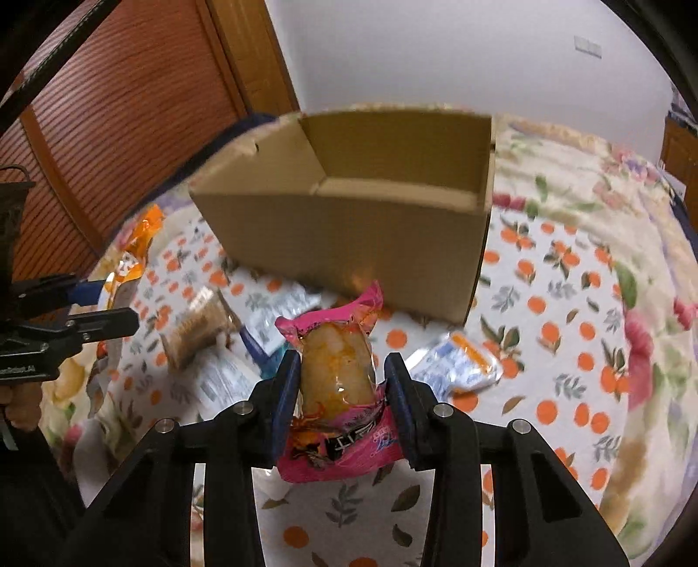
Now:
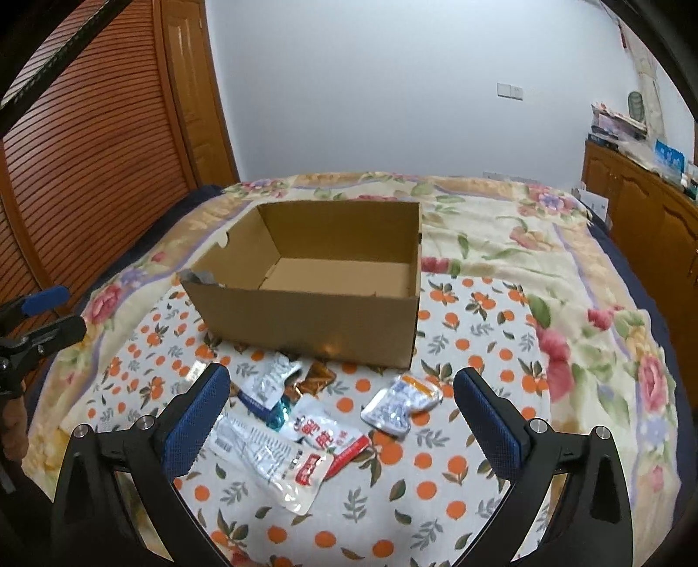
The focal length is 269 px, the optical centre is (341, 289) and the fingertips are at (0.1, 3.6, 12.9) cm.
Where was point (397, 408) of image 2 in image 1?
[435, 381]
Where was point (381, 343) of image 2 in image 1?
[430, 278]
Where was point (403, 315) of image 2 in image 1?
[466, 237]
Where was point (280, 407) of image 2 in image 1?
[281, 353]
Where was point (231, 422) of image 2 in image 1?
[222, 365]
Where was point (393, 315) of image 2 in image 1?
[453, 236]
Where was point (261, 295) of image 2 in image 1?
[283, 200]
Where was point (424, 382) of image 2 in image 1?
[480, 349]
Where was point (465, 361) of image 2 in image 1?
[537, 329]
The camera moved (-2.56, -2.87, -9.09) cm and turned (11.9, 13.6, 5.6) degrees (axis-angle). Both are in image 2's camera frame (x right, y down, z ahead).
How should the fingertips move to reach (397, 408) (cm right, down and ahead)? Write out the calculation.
In image 1: (435, 381)
Lens distortion: too large to triangulate
Depth by eye ≈ 27.2 cm
Right of the camera ≈ 6.1 cm
Down from the camera ≈ 13.2 cm
From the fingertips = (right, down, depth) − fingertips = (6.1, 13.2, 27.2) − (0.1, 3.6, 12.9) = (6.0, 9.6, 14.3) cm
Between the fingers? no
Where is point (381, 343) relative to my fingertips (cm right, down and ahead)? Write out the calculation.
In image 1: (430, 278)
Lens distortion: too large to triangulate
Depth by eye ≈ 29.8 cm
Right of the camera = (x − centre x) × depth ÷ focal length = (381 − 341) × 29.8 ÷ 269 = 4.4 cm
Down from the camera = (y − centre y) × depth ÷ focal length = (343 − 289) × 29.8 ÷ 269 = 6.0 cm
From the fingertips = (right, down, depth) − fingertips = (4.4, 6.0, 29.8) − (0.1, 3.6, 12.9) = (4.3, 2.4, 16.9) cm
Between the fingers? no
